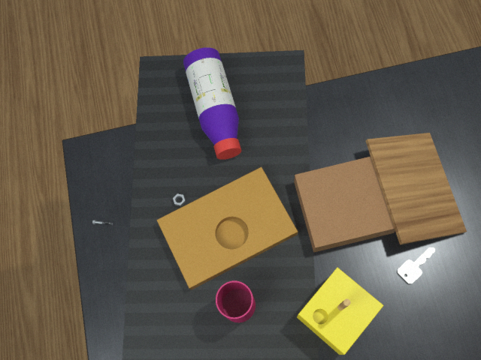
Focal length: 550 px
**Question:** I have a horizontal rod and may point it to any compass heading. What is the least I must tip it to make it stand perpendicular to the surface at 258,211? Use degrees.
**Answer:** 90

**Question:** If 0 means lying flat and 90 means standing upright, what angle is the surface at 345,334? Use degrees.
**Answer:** 0

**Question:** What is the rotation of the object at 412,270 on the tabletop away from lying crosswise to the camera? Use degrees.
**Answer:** 41

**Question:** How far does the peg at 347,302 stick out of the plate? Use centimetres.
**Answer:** 5.4

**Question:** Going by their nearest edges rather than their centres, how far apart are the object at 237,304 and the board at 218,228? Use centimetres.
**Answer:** 2.1

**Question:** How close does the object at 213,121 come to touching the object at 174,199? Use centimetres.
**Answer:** 5.9

